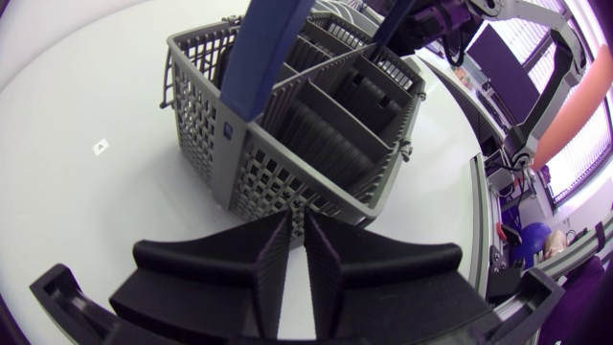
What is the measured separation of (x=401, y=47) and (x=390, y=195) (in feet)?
0.62

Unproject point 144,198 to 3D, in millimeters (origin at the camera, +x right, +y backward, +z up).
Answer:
(-134, -154, -37)

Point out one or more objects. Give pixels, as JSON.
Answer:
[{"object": "table", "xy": [78, 220]}, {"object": "basket", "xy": [286, 125]}]

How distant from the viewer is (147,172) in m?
0.17

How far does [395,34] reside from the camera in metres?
0.22

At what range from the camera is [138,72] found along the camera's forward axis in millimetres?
221

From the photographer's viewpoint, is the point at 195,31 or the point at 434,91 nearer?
the point at 195,31

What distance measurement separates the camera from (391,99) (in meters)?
0.21

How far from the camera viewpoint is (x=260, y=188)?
12.7 cm

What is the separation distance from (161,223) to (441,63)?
58.14 inches

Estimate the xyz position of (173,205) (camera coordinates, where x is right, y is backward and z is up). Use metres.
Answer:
(-0.106, -0.162, -0.042)

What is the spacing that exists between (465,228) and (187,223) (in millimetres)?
419

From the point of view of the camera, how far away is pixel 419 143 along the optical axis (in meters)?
0.36

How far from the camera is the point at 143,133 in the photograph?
184 millimetres

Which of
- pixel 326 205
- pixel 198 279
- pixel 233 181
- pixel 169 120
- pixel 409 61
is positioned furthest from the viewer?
pixel 409 61

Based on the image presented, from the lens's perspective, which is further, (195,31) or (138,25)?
(138,25)

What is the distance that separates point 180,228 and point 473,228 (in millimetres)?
462

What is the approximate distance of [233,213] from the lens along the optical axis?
17.8 cm
